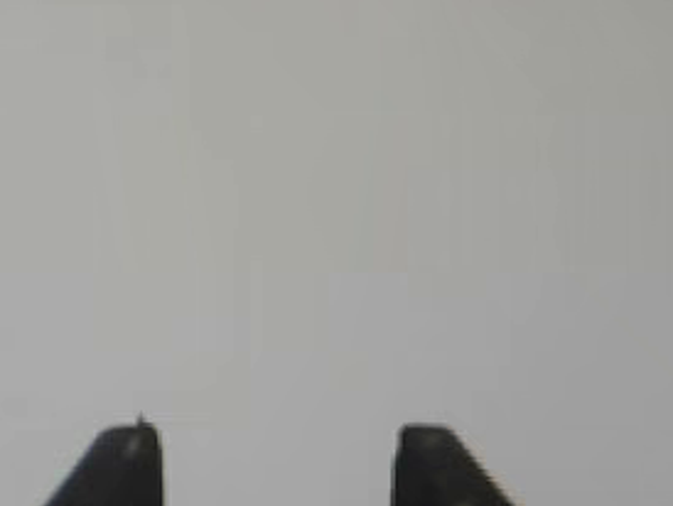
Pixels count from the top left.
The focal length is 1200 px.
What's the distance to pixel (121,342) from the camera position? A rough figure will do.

About 377 millimeters

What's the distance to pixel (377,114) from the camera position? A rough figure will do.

About 452 millimeters

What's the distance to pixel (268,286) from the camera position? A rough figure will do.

About 397 millimeters

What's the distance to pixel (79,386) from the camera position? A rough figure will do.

About 366 millimeters

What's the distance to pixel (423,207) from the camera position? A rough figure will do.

About 425 millimeters

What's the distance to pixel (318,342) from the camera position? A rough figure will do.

About 386 millimeters

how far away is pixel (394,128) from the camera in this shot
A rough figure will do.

About 447 millimeters

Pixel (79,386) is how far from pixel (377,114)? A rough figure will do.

About 157 millimeters

